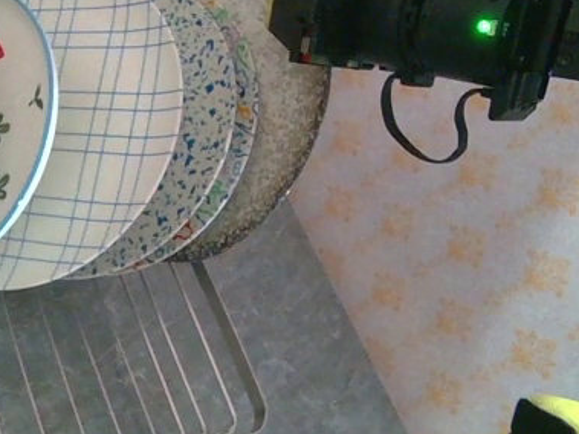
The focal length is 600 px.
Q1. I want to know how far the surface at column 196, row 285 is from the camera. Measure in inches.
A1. 25.0

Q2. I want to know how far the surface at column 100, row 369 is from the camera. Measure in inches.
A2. 19.6

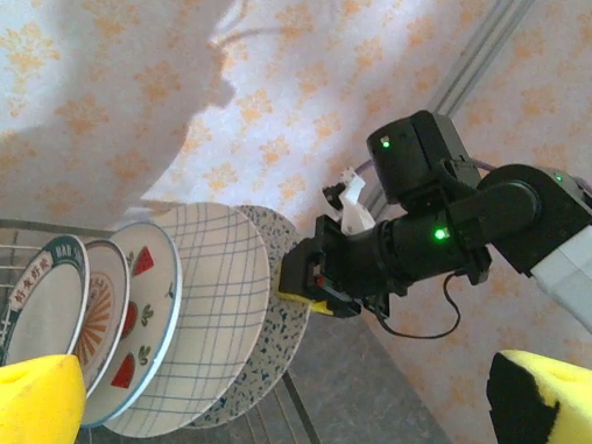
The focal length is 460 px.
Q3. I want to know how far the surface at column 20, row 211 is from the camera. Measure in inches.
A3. 22.1

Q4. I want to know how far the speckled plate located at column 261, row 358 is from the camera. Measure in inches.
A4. 17.5

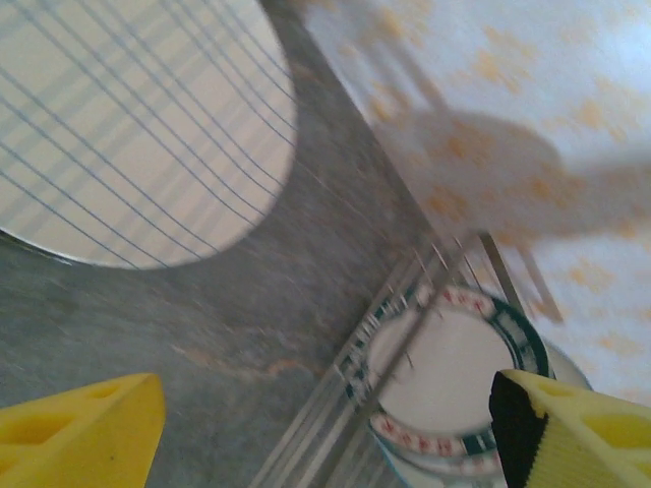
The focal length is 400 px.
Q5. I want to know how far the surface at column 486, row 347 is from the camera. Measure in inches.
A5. 14.7

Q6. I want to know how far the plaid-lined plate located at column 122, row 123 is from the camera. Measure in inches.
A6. 10.3

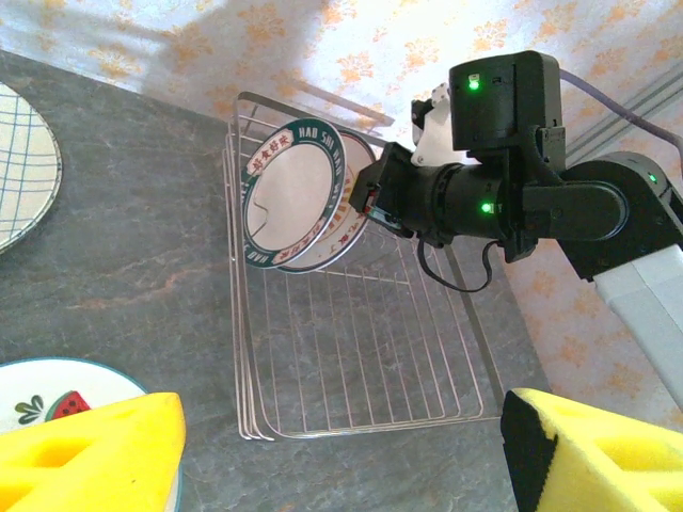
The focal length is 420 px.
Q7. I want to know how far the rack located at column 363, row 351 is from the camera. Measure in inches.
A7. 21.7

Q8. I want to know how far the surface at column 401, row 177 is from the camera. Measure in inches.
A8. 14.5

